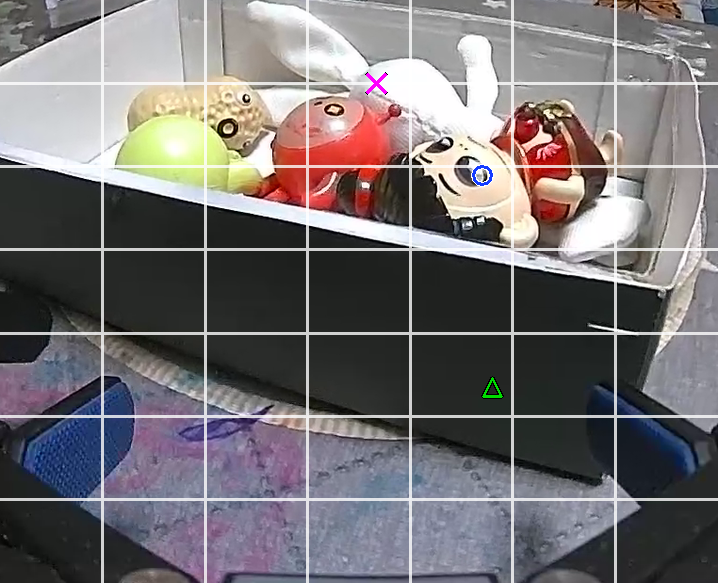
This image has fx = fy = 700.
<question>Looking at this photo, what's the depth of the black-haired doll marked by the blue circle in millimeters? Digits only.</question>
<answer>225</answer>
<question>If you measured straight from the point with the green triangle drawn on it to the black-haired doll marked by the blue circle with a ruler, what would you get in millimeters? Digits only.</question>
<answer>76</answer>
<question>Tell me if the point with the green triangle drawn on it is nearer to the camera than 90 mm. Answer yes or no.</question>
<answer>No</answer>
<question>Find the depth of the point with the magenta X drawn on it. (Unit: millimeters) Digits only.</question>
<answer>301</answer>
